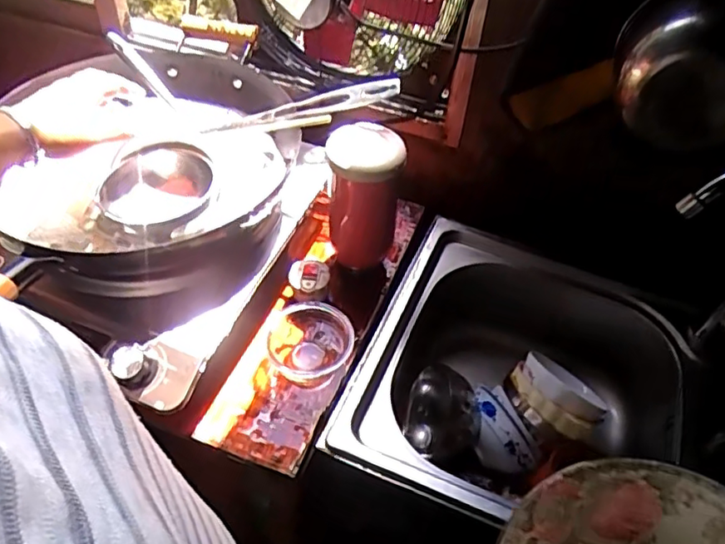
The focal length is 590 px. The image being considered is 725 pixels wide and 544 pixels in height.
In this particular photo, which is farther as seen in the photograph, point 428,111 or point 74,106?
point 428,111

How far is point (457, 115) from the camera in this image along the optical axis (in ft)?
2.581

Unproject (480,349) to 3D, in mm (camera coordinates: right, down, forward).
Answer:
(171, 113, 863)

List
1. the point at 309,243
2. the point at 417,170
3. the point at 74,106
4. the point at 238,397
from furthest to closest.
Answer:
the point at 417,170 > the point at 309,243 > the point at 238,397 > the point at 74,106

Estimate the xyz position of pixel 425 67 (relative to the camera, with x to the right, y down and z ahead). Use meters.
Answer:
(0.085, -0.276, 0.802)

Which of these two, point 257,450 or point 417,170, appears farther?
point 417,170

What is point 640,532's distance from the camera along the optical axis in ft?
1.174

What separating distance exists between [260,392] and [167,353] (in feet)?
0.379

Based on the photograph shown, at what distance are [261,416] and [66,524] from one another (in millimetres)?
416

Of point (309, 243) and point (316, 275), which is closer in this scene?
point (316, 275)

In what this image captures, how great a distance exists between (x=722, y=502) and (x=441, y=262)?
51.4cm

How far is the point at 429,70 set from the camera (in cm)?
80.1

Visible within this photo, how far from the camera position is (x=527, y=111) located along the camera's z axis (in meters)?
0.717

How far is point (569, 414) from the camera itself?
27.10 inches

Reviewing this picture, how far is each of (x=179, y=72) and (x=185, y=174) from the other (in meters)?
0.234

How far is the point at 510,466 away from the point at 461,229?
315 mm

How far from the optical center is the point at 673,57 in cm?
54.0

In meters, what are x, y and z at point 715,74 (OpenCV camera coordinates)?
(0.320, -0.179, 0.538)

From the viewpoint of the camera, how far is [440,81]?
804mm

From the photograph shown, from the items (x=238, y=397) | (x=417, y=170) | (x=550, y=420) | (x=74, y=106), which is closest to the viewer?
(x=74, y=106)

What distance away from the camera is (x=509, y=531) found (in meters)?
0.327

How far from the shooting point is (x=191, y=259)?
1.993 ft

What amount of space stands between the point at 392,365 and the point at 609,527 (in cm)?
33.2
